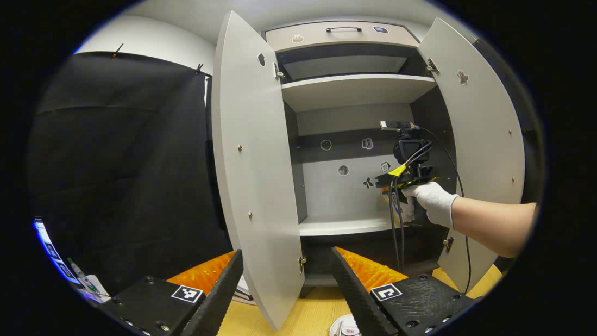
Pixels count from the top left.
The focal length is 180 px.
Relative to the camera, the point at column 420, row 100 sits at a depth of 49 centimetres.
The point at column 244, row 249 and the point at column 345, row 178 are 56 centimetres apart.
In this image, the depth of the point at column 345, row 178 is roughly 68 centimetres.
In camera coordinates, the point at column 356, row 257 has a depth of 12 centimetres.
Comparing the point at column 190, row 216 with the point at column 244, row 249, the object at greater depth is the point at column 190, row 216.
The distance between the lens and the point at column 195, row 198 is 83 centimetres.
